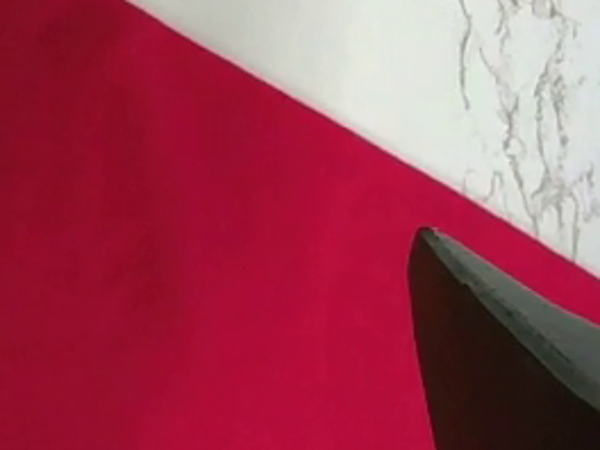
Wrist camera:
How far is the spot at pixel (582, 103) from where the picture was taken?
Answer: 33.0 centimeters.
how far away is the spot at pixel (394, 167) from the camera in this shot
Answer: 27.9 centimeters.
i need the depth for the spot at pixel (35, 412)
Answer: 22.0 centimeters.
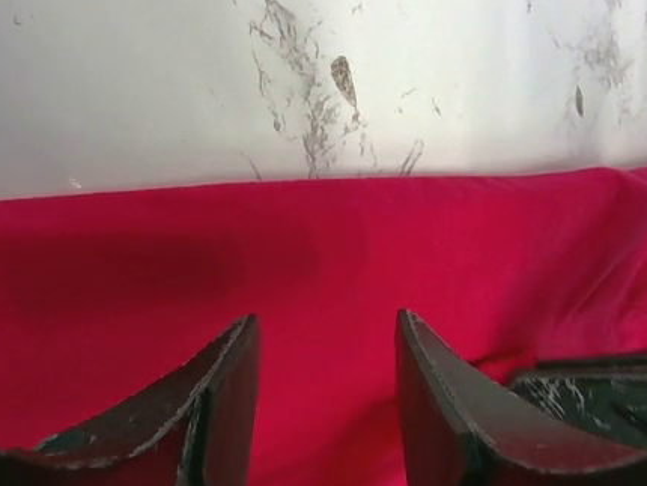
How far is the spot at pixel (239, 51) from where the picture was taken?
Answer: 15.4 centimeters.
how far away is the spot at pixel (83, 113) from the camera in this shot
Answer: 13.5 centimeters.
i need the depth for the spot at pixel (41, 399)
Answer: 13.6 centimeters.
